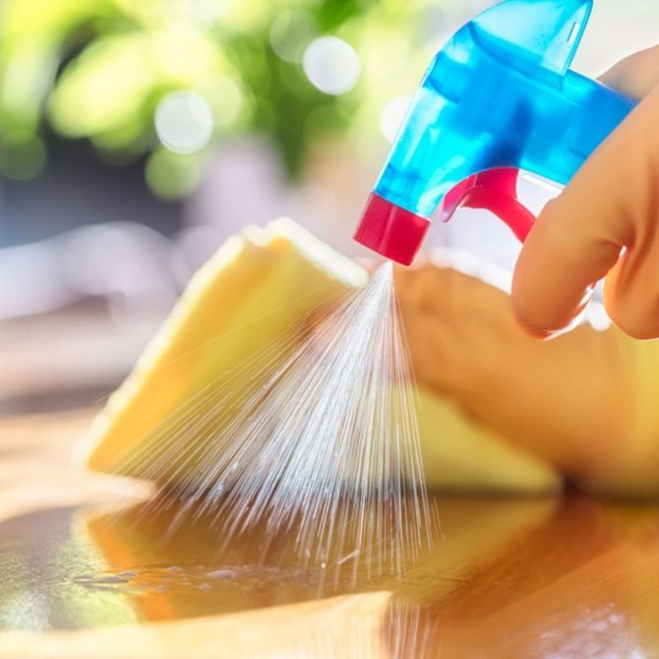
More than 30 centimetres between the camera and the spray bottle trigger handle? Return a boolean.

True

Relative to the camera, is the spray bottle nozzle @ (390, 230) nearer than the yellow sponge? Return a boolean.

True

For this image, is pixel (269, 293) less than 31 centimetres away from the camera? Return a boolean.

False

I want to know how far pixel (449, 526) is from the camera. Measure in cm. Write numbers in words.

Fifty-six centimetres

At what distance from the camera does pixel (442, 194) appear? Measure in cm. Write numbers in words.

Fifty-one centimetres

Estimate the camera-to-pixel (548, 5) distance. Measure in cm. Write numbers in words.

Fifty centimetres

